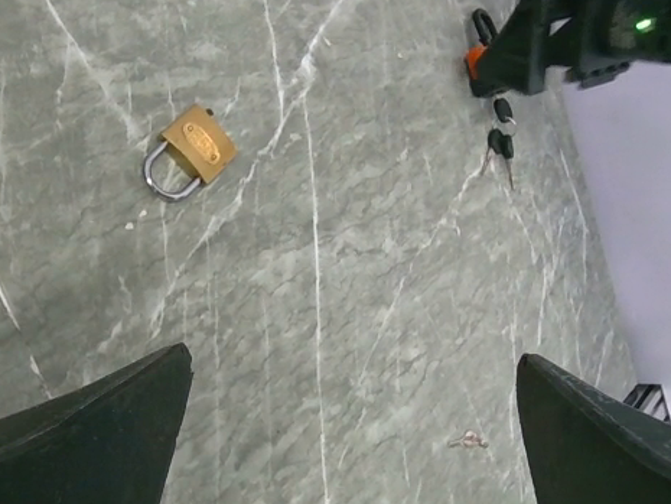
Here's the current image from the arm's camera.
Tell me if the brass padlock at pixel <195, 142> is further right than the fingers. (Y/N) N
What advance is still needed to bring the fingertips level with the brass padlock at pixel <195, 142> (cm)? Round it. 19
